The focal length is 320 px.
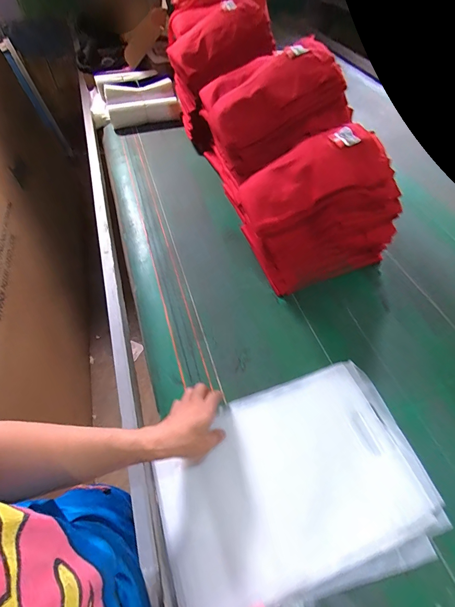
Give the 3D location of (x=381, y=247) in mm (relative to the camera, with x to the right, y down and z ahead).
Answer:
(342, -123, 720)

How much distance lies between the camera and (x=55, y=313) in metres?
1.594

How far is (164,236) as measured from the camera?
0.875m

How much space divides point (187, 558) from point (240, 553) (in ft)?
0.244

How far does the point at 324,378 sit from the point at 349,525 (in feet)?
0.715

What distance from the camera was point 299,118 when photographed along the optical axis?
0.676m

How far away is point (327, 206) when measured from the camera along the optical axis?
1.969 ft

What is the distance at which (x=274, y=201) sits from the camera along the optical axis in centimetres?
61.4

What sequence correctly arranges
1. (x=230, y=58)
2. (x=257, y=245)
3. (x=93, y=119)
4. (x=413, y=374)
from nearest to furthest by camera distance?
1. (x=413, y=374)
2. (x=257, y=245)
3. (x=230, y=58)
4. (x=93, y=119)

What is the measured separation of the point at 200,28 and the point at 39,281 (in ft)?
4.002

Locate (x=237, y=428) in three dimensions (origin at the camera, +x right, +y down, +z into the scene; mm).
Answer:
(16, 213, 555)

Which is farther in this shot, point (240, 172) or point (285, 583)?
point (240, 172)

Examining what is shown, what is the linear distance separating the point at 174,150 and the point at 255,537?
1066mm

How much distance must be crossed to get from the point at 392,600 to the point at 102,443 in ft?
1.404

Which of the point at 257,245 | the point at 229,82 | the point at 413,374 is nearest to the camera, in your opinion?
the point at 413,374

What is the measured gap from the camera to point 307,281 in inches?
28.55

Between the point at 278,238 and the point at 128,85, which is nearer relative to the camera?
the point at 278,238

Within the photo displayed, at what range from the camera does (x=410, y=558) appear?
1.459 feet

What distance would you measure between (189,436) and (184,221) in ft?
1.985

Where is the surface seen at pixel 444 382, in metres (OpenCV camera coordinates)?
(0.396, 0.144, 0.592)

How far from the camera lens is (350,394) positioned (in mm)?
566

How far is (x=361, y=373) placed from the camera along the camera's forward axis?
0.602 m

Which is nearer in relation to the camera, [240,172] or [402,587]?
[402,587]
